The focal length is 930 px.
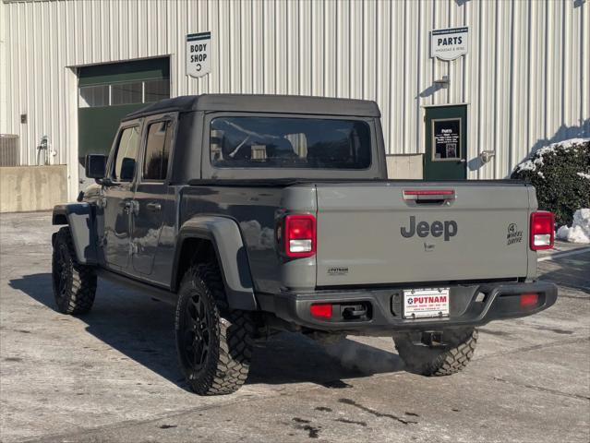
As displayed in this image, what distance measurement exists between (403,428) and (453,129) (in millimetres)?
14991

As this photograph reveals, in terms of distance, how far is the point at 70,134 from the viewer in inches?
1126

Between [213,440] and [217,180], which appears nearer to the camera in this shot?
[213,440]

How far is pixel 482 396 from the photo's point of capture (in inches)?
257

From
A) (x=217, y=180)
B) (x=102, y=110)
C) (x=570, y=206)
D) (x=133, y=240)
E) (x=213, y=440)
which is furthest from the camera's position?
(x=102, y=110)

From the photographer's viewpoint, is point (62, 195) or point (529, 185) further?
point (62, 195)

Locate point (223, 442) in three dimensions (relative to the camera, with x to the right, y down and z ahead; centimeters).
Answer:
(-40, 126, 529)

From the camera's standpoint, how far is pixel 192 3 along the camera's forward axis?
25188 mm

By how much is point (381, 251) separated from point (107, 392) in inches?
87.0

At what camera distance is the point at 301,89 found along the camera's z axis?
22.8 m

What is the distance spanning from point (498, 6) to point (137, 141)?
13.2 metres

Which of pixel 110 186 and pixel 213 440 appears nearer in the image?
pixel 213 440

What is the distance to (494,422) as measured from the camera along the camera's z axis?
5.89 meters

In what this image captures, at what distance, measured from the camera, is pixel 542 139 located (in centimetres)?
1877

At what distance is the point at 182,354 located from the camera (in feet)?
21.8

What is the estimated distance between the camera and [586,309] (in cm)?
1034

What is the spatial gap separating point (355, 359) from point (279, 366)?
644 millimetres

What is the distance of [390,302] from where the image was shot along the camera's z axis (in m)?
5.67

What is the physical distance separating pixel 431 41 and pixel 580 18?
11.0 feet

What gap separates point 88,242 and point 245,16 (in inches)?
631

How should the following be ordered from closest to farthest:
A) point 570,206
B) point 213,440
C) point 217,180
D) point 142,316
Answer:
1. point 213,440
2. point 217,180
3. point 142,316
4. point 570,206

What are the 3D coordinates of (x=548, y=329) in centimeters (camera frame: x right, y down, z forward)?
(252, 108, 922)

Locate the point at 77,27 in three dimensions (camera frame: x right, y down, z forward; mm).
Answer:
(-6657, -5938, 28359)
